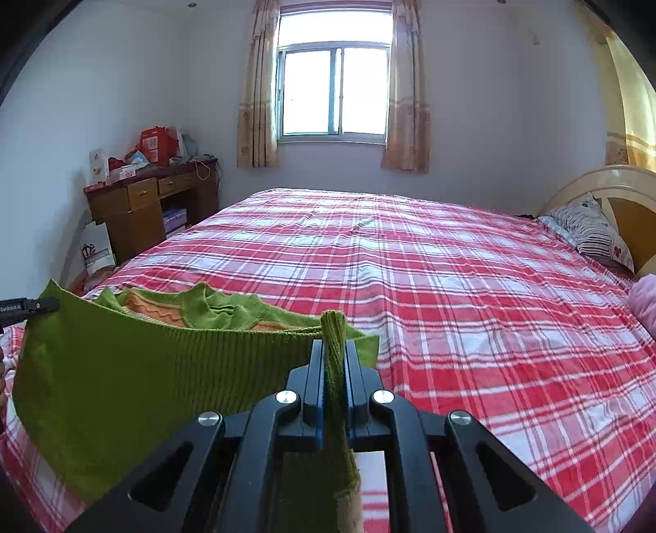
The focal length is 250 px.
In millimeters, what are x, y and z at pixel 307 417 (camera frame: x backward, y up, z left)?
(-69, -41, 7)

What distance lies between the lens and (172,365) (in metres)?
0.140

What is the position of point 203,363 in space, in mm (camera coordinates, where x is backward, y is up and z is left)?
(-142, -53, 82)

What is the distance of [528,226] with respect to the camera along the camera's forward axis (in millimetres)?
986

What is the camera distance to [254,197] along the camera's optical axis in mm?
1146

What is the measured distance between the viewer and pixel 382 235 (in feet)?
2.170

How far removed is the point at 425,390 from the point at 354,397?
21.0 cm

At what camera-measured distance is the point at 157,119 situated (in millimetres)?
1613

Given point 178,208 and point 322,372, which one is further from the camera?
point 178,208

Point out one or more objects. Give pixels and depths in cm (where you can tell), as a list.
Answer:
- sweater (123, 369)
- headboard (603, 181)
- bedsheet (472, 308): 37.1 cm

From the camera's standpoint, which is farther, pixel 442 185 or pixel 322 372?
pixel 442 185

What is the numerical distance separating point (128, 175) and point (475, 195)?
263.6 centimetres

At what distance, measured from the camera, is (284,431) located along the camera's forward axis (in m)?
0.063

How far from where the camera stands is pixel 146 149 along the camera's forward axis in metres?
1.504

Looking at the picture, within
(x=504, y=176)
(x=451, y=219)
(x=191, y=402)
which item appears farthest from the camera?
(x=504, y=176)

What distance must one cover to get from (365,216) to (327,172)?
1.422 meters

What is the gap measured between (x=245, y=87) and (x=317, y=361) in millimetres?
2403

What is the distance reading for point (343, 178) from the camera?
2.028 meters
